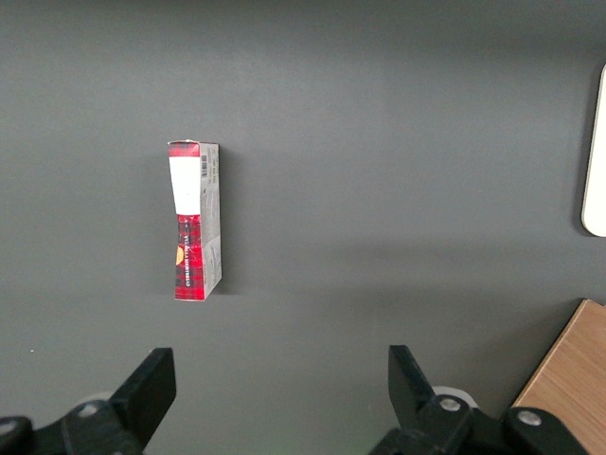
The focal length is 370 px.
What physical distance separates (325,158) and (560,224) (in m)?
0.376

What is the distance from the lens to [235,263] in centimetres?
57.5

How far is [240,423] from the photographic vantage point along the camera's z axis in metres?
0.632

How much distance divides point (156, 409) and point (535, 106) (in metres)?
0.603

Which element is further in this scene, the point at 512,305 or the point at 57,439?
the point at 512,305

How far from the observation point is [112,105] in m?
0.523

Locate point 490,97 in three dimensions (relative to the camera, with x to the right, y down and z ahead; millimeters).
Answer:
(265, -193, 522)

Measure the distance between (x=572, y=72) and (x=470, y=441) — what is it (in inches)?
23.94

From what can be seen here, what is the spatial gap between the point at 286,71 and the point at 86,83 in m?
0.284

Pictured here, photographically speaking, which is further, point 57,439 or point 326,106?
point 326,106

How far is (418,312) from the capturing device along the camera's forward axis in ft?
1.935

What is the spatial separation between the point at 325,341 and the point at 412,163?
312 mm

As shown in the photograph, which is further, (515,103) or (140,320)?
(140,320)

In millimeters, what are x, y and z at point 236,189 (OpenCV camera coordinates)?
(-104, -65, 550)

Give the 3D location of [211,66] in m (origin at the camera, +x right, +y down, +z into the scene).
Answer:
(-0.132, -0.232, 0.513)

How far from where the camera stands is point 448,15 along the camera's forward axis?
50.0 cm

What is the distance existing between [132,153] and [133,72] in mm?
112

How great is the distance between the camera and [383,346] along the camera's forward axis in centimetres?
60.7

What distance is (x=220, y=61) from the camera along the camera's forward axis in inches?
20.15

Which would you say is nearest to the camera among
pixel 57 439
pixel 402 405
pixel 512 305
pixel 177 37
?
pixel 57 439

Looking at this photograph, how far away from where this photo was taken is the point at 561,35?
0.507 metres

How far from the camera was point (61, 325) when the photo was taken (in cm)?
59.5

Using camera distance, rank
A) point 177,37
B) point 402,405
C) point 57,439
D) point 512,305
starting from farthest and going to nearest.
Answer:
point 512,305 > point 177,37 > point 402,405 > point 57,439
